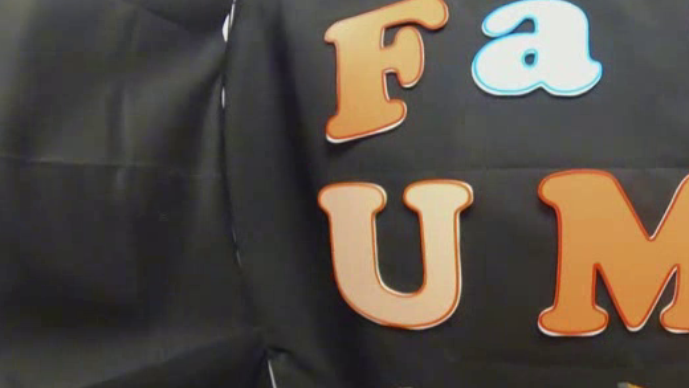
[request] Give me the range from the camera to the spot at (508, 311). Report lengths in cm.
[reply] 63.1 cm.
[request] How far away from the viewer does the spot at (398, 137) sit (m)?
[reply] 0.751 m.
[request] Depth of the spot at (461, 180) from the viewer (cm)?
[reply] 67.9 cm.
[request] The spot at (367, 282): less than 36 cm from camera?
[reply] No.
